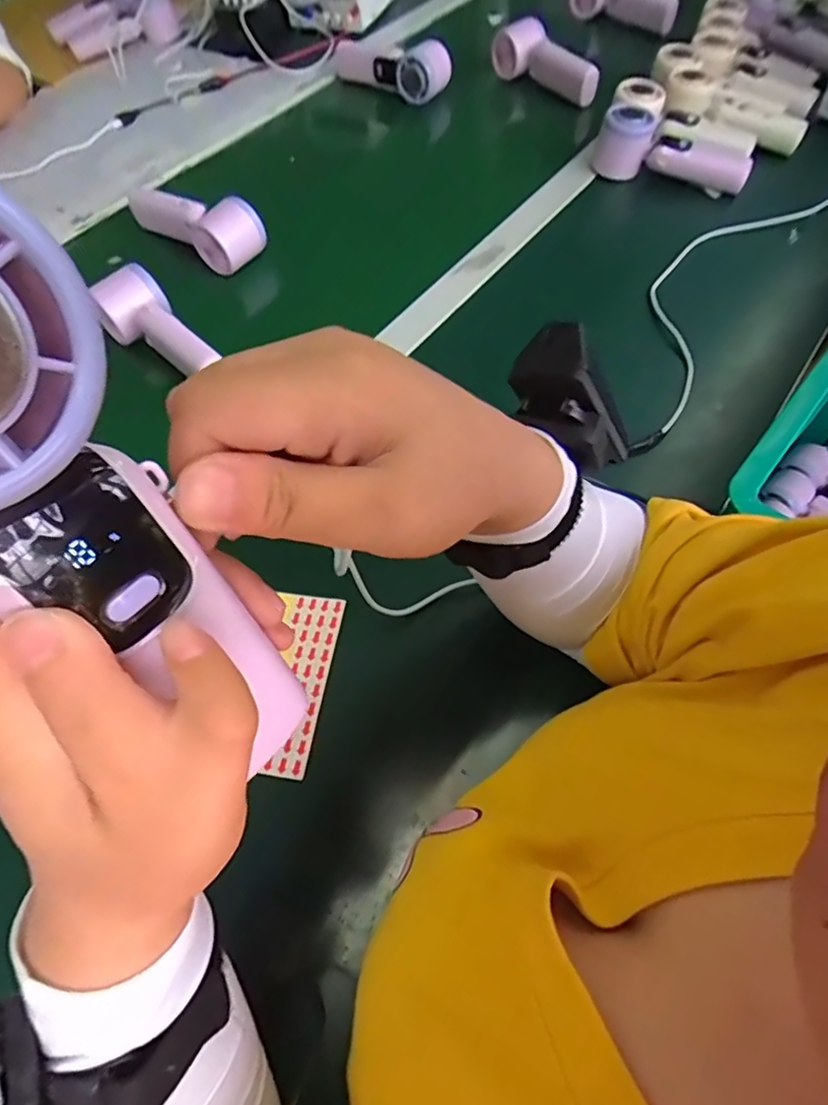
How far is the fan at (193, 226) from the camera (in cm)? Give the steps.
Opposite edges: (136, 190), (250, 261)
Physical size: about 14.4 cm
Apparent size = sqrt((250 - 136)^2 + (261 - 190)^2) = 134 px
Focal length: about 580 px
Depth = focal length * physical size / apparent size = 580 * 14.4 / 134 = 62.3 cm
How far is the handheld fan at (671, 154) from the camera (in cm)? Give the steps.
Opposite edges: (595, 141), (753, 161)
Physical size: about 18.2 cm
Apparent size = sqrt((753 - 595)^2 + (161 - 141)^2) = 159 px
Depth = focal length * physical size / apparent size = 580 * 18.2 / 159 = 66.4 cm
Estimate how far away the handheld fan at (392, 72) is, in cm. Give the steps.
Opposite edges: (334, 73), (452, 69)
Physical size: about 16.7 cm
Apparent size = sqrt((452 - 334)^2 + (73 - 69)^2) = 118 px
Depth = focal length * physical size / apparent size = 580 * 16.7 / 118 = 82.1 cm
